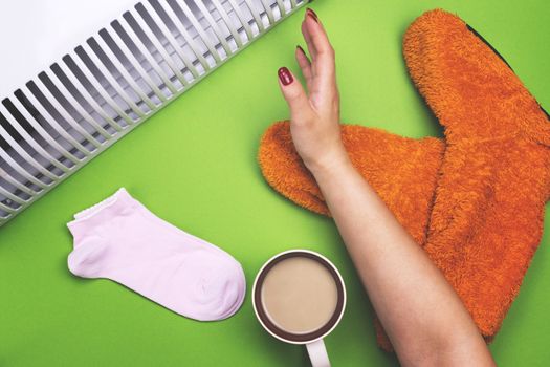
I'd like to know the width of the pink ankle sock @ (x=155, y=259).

approximately 7.0 cm

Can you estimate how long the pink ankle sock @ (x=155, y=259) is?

approximately 17.5 cm

